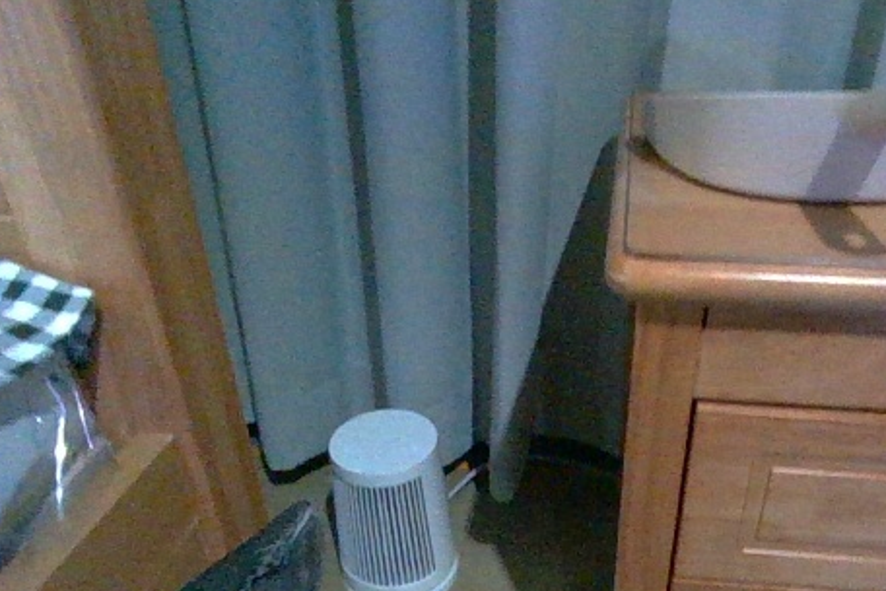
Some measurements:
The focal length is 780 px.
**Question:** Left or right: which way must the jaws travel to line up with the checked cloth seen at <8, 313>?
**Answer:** For the checked cloth seen at <8, 313>, it's left.

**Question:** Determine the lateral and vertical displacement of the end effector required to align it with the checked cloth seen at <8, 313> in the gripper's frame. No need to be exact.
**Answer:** It's 11 in to the left and 4 in down.

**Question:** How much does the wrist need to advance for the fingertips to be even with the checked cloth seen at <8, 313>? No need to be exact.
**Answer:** 10 in along the approach axis.

